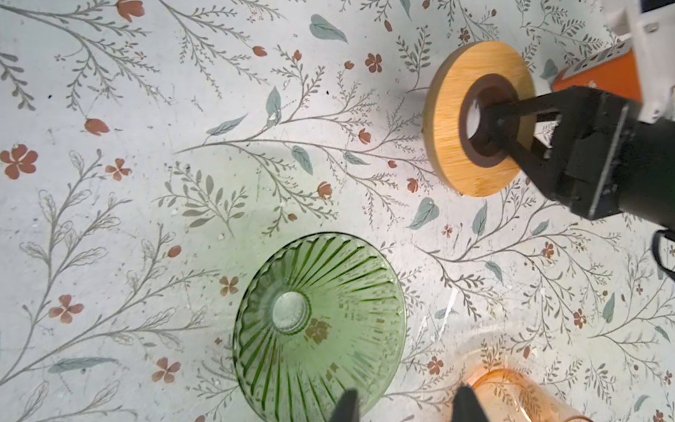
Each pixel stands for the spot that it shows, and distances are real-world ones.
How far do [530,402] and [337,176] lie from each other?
0.25 metres

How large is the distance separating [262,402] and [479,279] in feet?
0.72

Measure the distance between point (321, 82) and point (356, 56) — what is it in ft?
0.13

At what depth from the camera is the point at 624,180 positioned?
0.22 meters

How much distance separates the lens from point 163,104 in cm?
29.0

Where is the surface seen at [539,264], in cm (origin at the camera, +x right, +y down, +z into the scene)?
(19.9, 4.9, 40.2)

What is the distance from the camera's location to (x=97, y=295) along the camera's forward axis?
273mm

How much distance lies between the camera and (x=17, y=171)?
0.862 feet

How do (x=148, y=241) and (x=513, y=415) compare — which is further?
(x=513, y=415)

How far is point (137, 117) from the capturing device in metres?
0.28

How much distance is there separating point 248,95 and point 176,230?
0.10 metres

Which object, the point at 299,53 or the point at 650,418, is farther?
the point at 650,418

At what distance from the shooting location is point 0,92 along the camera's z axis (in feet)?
0.86

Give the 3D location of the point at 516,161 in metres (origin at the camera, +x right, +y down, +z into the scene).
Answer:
(0.121, -0.031, 0.273)

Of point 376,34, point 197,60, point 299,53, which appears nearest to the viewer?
point 197,60

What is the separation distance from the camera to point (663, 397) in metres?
0.46

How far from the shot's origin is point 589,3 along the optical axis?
0.47 meters

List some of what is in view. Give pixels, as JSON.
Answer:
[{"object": "wooden ring", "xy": [446, 143]}]
